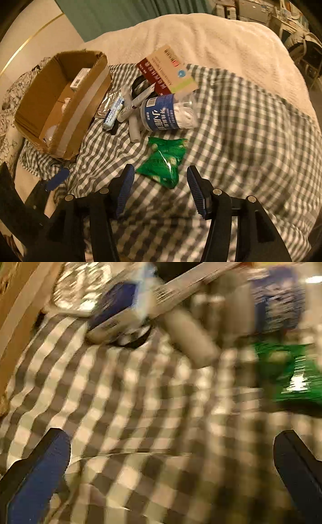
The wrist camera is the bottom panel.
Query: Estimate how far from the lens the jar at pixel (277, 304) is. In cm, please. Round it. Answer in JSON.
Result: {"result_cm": 20}
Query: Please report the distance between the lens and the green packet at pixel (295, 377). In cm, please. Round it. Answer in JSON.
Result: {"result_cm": 19}
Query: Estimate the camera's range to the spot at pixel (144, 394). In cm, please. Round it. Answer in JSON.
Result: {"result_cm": 20}
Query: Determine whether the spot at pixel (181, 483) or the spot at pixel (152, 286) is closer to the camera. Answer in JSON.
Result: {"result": "spot at pixel (181, 483)"}
